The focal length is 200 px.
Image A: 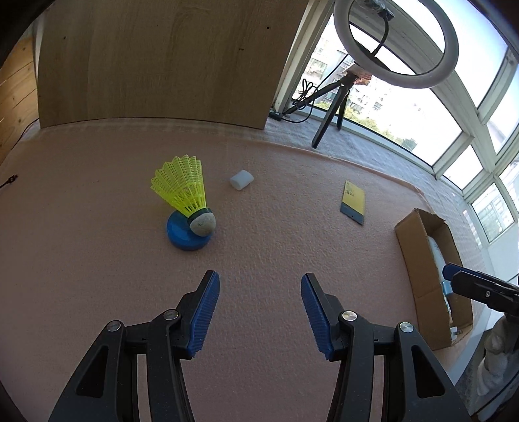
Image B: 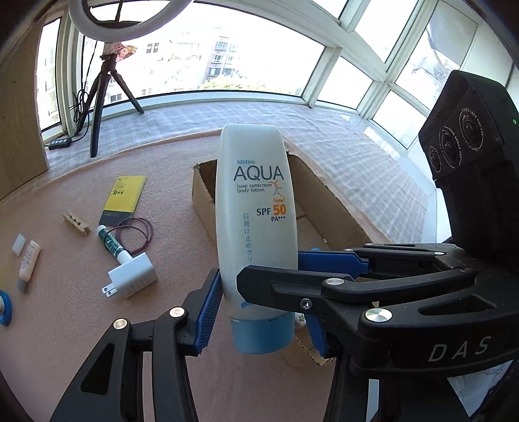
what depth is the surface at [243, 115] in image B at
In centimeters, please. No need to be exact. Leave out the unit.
51
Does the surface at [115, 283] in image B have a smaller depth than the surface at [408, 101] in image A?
yes
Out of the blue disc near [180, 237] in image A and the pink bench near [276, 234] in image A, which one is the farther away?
pink bench
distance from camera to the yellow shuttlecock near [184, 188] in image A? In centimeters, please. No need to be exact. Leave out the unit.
19
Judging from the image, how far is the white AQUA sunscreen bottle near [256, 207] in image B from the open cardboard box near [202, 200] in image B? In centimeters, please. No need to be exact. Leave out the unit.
13
